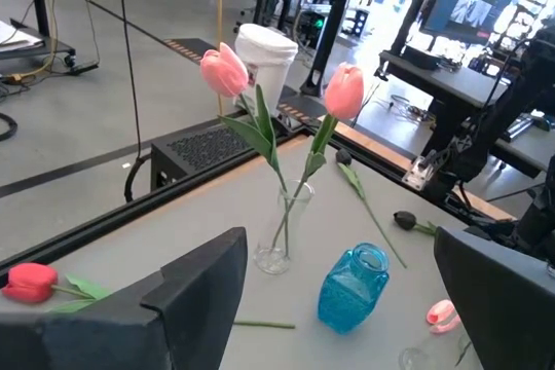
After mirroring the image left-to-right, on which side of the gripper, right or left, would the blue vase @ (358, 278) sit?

left

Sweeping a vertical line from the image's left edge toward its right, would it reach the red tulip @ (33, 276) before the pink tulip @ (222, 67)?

yes

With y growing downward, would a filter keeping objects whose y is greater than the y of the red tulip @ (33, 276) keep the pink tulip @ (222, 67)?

no

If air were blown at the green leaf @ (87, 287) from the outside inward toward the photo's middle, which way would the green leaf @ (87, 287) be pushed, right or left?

right

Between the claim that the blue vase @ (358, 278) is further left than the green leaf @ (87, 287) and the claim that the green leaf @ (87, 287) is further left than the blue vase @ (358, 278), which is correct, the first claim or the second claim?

the second claim

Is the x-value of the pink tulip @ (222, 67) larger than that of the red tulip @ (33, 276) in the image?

yes

